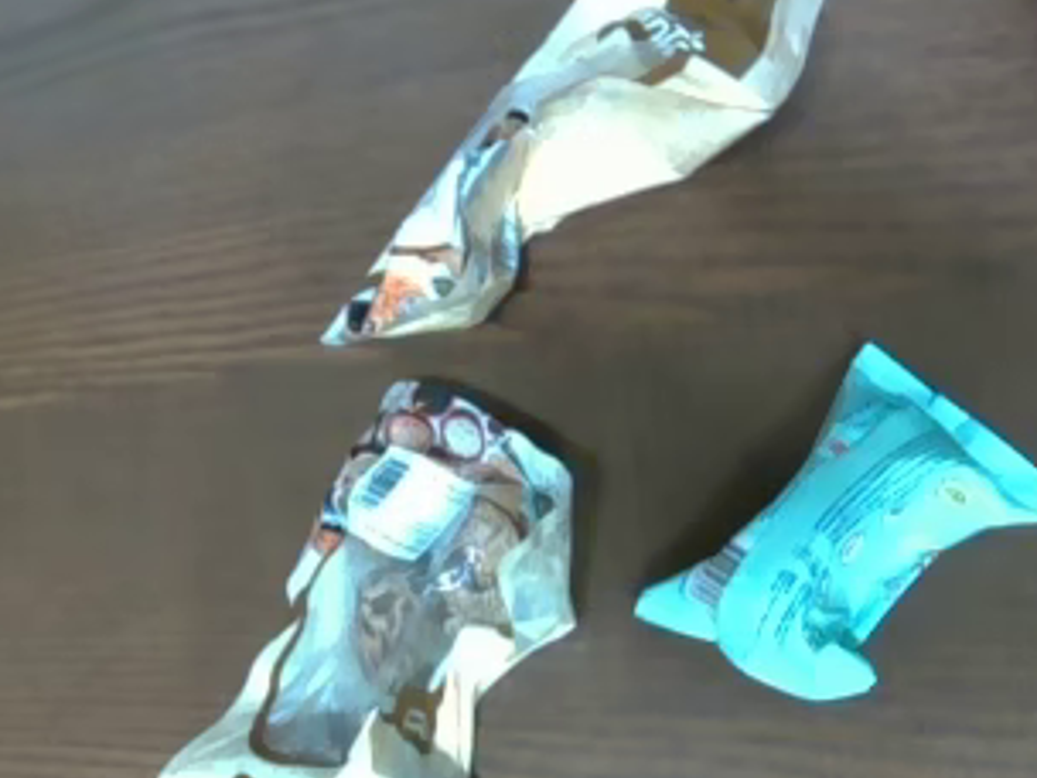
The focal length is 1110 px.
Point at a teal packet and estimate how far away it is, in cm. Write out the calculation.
Pixel: (912, 479)
Edges: (747, 672), (973, 420)
Span in the image = sqrt((973 - 747)^2 + (672 - 420)^2) = 338 px
Real span ≈ 11.4 cm
Depth = focal length * real span / span in the image = 1110 * 11.4 / 338 = 37.4 cm
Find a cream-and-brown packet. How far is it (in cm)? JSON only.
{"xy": [663, 69], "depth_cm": 40.5}
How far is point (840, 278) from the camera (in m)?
0.420
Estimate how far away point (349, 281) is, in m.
0.493
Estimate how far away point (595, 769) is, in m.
0.395
